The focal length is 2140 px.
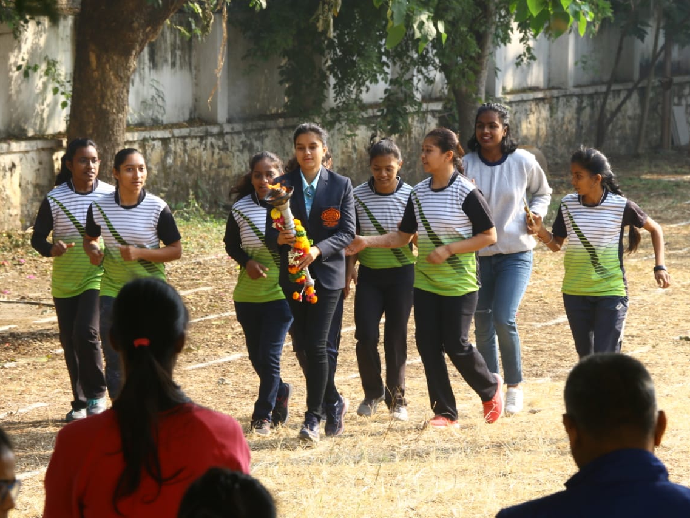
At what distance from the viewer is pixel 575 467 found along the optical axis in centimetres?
1121

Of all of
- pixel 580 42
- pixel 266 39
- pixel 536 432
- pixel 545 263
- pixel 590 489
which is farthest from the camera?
pixel 580 42

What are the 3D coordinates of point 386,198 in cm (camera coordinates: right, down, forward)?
(26, -38, 1351)

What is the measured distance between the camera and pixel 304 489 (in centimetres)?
1041

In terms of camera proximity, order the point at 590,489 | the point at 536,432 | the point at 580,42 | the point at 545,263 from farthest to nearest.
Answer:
the point at 580,42 > the point at 545,263 > the point at 536,432 > the point at 590,489

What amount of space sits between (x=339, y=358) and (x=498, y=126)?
465 cm

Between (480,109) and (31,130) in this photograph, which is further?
(31,130)

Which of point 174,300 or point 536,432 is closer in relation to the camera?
point 174,300

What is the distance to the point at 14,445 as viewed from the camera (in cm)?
1250

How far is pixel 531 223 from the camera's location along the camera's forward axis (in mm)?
13025

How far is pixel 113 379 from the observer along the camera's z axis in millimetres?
12404

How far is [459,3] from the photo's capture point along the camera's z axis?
1269 inches

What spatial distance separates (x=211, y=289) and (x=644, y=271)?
16.1 ft

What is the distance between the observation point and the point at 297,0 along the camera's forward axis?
33.4 metres

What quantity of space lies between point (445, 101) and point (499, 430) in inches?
1004

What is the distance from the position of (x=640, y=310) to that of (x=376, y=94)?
61.7 feet

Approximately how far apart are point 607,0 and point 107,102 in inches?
925

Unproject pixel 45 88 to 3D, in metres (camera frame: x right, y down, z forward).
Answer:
(-4.01, -2.28, 28.61)

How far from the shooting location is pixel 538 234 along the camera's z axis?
42.7 ft

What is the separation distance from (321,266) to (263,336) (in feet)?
2.48

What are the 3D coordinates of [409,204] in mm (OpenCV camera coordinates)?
(391, -325, 12878)

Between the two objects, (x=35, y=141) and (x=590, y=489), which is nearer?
(x=590, y=489)

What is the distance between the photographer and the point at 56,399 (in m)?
14.8
